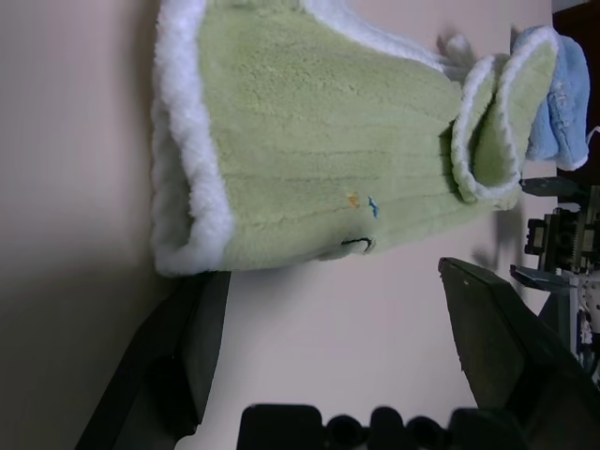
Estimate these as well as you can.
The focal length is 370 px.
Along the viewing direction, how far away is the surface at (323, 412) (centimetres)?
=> It's roughly 19 cm from the lens.
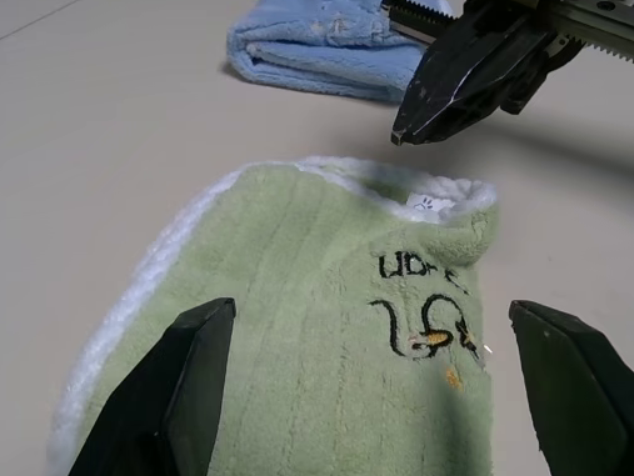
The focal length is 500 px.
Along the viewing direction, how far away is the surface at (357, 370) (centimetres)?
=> It's roughly 16 cm from the lens.
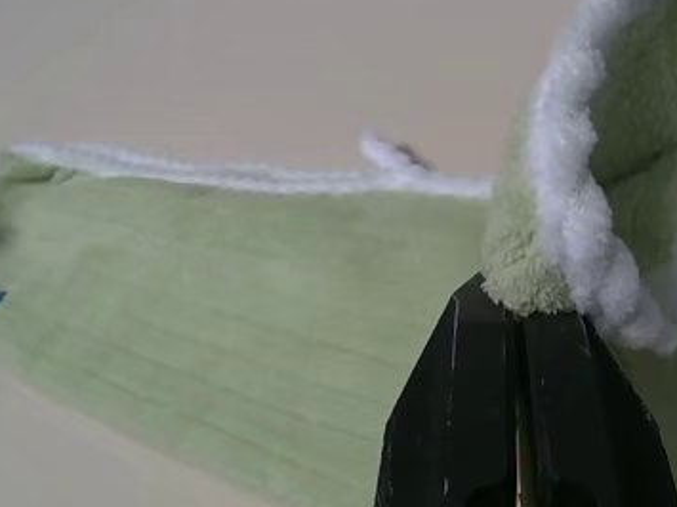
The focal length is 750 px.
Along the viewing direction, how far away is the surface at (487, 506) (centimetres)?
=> It's roughly 8 cm from the lens.
